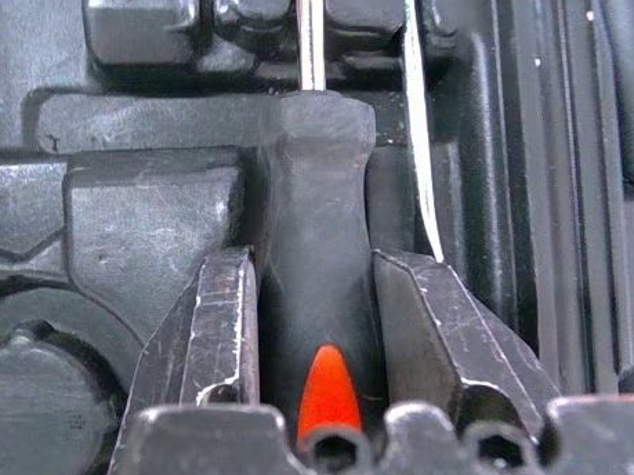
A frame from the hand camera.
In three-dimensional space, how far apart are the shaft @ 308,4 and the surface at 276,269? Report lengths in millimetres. 53
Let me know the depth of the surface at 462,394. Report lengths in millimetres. 62
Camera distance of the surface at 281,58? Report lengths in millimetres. 112
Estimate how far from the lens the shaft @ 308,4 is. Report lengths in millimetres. 107
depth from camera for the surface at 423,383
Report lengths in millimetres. 71
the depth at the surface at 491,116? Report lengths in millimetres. 114
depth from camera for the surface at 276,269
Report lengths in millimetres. 91
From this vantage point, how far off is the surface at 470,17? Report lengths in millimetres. 116
